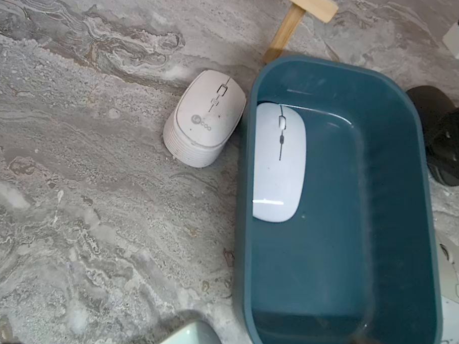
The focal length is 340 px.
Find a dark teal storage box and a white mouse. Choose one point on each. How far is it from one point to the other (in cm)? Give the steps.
Dark teal storage box: pixel (333, 271), depth ≈ 31.8 cm
White mouse: pixel (280, 126), depth ≈ 31.2 cm
Offset across the image ≈ 13.7 cm
Depth offset = 31.8 - 31.2 = 0.6 cm
Distance = √(offset across the image² + depth offset²) = √(13.7² + 0.6²) = 13.7 cm
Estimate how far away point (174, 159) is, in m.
0.321
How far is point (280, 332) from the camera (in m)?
0.295
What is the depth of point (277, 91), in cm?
32.4
